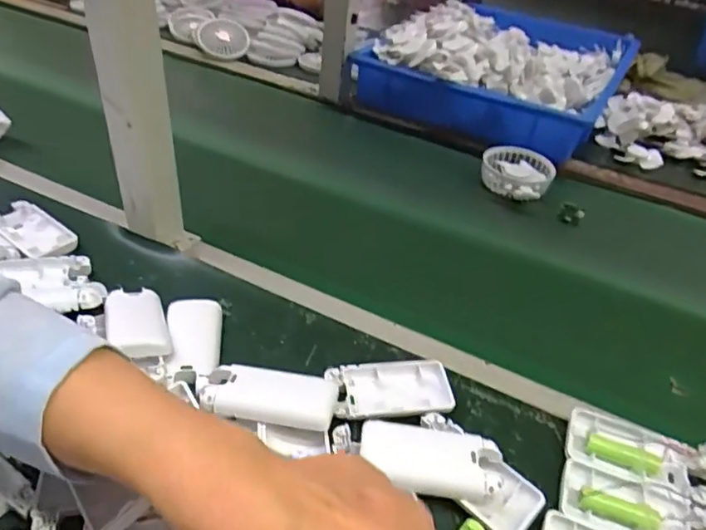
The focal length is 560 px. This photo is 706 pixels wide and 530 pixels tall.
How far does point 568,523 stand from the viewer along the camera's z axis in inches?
14.22

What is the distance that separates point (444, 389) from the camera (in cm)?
43.5

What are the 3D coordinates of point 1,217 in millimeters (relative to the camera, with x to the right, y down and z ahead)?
(-341, -46, 545)

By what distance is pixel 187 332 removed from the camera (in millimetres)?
483

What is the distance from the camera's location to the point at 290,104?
886mm

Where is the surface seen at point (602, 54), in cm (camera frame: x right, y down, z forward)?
(47.5, -40.1, 107.2)

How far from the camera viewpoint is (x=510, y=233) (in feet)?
2.12

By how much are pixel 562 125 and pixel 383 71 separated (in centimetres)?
27.0

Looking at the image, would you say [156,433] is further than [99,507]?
No

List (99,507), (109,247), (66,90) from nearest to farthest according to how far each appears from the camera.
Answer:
(99,507)
(109,247)
(66,90)

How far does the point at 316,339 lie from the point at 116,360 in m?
0.20

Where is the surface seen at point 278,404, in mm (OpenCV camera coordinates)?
(-52, 98, 395)

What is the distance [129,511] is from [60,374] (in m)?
0.10

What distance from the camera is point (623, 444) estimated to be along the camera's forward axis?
1.337 ft

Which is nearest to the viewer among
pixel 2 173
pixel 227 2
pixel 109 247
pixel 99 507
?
pixel 99 507

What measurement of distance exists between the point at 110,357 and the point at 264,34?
85.9 cm

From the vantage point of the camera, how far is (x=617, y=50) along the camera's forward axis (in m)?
1.07

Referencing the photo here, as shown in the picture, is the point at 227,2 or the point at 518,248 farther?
the point at 227,2

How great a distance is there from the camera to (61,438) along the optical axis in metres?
0.26

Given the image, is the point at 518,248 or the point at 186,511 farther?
the point at 518,248

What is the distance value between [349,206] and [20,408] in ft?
1.50

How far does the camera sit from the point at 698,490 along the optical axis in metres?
0.39

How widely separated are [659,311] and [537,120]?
307mm
